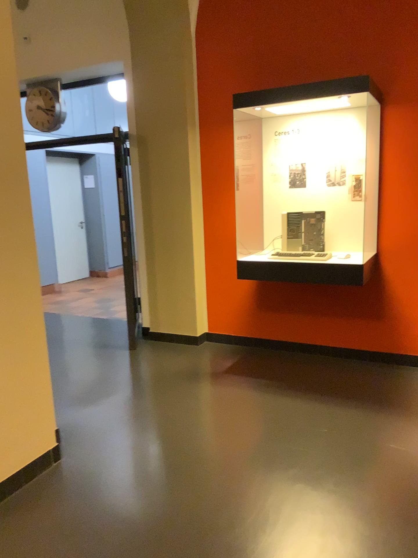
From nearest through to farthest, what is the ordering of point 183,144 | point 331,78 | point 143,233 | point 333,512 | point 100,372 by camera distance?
point 333,512 → point 331,78 → point 100,372 → point 183,144 → point 143,233

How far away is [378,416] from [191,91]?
9.62 ft

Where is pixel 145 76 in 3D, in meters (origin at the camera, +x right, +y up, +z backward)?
(-0.55, 1.75, -4.13)

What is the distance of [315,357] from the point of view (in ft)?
12.6

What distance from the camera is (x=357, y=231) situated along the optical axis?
3.63 m

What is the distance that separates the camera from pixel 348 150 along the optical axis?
3533 millimetres

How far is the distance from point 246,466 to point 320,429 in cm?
57

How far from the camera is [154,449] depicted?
260 centimetres

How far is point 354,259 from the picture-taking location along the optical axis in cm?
324

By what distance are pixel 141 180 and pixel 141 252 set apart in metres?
0.68

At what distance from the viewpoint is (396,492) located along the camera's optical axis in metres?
2.15

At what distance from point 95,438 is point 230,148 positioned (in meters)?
2.55

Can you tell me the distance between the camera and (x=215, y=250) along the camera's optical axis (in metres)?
4.27

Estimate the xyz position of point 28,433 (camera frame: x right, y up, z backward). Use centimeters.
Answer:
(-91, -81, -235)

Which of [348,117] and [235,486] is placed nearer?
[235,486]

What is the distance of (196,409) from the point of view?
305 centimetres

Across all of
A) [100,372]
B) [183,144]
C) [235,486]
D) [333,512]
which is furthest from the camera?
[183,144]

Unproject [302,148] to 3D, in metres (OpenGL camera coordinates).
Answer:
(0.75, 0.99, -3.71)

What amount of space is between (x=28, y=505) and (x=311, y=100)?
292cm

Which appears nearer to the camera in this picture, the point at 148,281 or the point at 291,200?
the point at 291,200

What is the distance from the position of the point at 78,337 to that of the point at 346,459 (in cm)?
304

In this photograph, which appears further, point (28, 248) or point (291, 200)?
point (291, 200)

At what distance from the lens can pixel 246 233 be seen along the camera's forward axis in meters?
4.13
